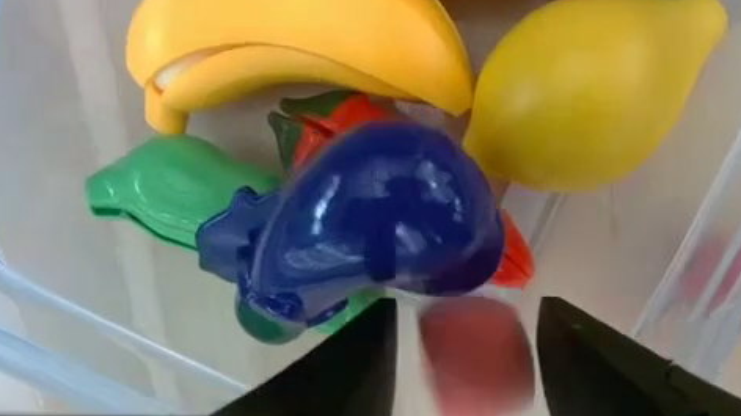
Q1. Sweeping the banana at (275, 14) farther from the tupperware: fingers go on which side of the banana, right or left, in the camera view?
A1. Left.

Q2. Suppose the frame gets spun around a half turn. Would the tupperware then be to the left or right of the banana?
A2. Right.

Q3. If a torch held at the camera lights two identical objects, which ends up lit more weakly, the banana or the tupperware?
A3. The tupperware.

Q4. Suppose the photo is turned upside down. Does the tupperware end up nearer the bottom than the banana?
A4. No.

